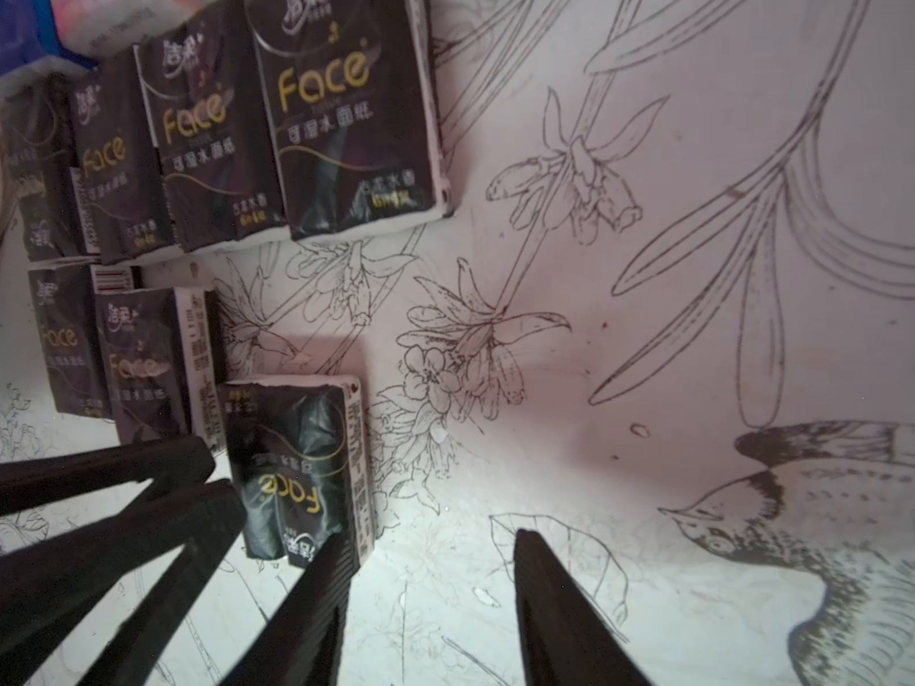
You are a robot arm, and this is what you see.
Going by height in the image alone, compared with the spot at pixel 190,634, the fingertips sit higher.
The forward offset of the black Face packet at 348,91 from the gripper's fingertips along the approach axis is 2.1 in.
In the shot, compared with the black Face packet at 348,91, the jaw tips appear lower.
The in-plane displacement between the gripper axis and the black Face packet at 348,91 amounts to 0.9 in to the left and 3.8 in up.
